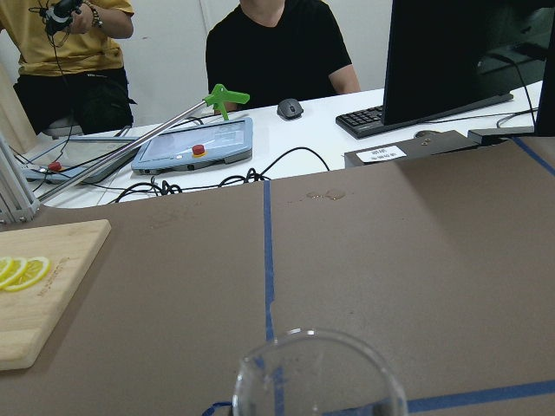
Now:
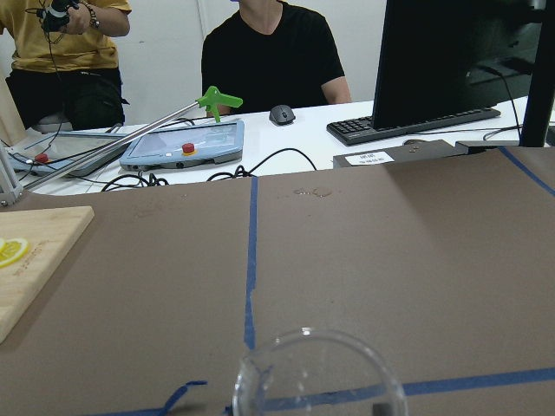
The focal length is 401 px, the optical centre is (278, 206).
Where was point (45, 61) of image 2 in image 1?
[51, 64]
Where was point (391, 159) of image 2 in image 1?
[403, 153]
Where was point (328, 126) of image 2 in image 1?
[337, 118]
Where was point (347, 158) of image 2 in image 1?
[358, 154]
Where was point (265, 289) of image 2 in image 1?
[284, 301]
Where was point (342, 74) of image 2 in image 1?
[349, 62]
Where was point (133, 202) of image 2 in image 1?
[148, 213]
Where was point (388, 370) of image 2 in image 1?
[410, 384]
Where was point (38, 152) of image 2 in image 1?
[51, 161]
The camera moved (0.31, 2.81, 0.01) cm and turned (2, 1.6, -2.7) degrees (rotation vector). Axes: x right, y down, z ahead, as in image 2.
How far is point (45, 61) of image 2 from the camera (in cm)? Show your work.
Match in image 1: (51, 64)
Lens distortion: small
With the camera's turn undone = (51, 64) rotated by (-2, -1.6, 2.7) degrees = (46, 67)
Parallax in y = 67 - 61 = 6 px, too small to triangulate
Depth ≈ 150.3 cm
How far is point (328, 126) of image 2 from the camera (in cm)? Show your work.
Match in image 1: (337, 118)
Lens distortion: small
With the camera's turn undone = (337, 118) rotated by (-2, -1.6, 2.7) degrees = (329, 135)
Parallax in y = 135 - 126 = 9 px, too small to triangulate
Depth ≈ 108.9 cm
